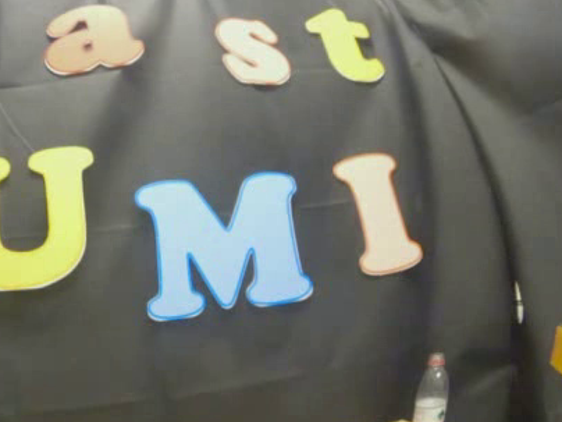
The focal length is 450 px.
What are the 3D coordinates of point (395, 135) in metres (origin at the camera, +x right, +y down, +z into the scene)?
(0.355, -0.234, 1.262)

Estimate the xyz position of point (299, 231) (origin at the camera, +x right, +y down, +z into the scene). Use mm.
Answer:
(45, 53, 1050)

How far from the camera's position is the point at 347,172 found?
1.152 meters

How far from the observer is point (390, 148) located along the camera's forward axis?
48.64 inches

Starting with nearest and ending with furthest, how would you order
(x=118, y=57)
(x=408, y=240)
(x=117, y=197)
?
(x=117, y=197) → (x=118, y=57) → (x=408, y=240)

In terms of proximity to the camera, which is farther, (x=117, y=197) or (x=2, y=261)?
(x=117, y=197)

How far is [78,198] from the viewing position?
86.1 centimetres

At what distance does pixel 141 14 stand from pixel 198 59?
22.8cm

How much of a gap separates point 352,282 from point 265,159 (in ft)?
1.261

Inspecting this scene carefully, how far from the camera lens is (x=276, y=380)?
3.035 feet

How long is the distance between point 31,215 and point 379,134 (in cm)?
94.7

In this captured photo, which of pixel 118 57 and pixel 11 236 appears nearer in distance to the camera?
pixel 11 236

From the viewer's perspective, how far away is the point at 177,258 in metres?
0.922

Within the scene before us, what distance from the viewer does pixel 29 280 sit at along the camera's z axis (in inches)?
30.36

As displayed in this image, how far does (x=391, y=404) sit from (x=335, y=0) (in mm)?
1375

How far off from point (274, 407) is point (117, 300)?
1.460 feet

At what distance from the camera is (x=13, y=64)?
91.1 cm

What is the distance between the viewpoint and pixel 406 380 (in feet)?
3.372

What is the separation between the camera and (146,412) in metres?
0.807

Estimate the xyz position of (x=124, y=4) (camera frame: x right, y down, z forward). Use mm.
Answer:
(-372, -671, 1099)

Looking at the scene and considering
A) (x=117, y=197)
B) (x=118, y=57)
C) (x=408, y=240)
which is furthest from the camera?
(x=408, y=240)

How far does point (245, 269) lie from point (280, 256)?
0.292 ft

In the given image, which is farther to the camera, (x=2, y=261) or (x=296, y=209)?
(x=296, y=209)
